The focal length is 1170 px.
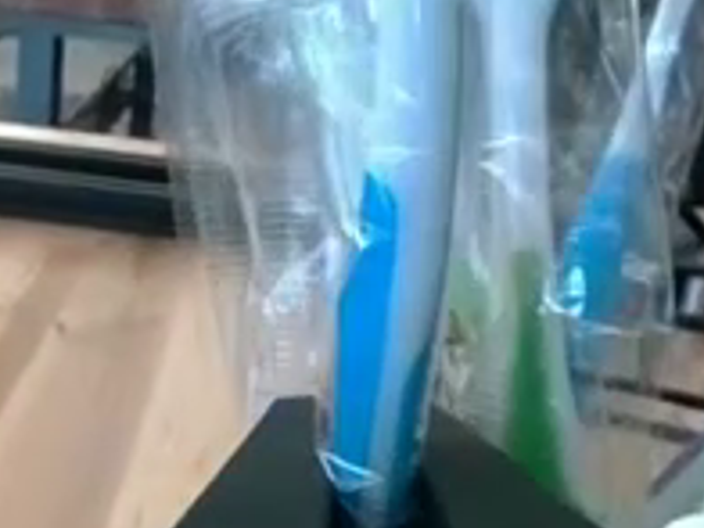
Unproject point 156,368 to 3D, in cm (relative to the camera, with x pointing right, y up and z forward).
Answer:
(-6.8, -3.6, 39.7)

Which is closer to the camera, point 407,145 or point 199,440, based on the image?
point 407,145

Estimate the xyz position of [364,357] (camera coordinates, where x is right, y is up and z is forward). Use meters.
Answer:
(0.001, -0.007, 0.090)

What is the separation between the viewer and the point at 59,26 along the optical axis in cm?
147.1

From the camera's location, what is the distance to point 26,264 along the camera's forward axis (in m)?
0.473

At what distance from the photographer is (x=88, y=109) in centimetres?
172.0

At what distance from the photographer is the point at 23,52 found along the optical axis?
1501 mm

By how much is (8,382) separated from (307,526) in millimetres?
312

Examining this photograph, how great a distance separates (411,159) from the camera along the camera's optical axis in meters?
0.089

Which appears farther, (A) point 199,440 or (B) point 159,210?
(B) point 159,210

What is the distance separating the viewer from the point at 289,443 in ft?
0.310

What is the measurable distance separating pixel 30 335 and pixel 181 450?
0.092m

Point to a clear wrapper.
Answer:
(386,159)

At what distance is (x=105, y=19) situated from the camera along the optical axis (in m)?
1.457

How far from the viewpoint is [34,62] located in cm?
151.1
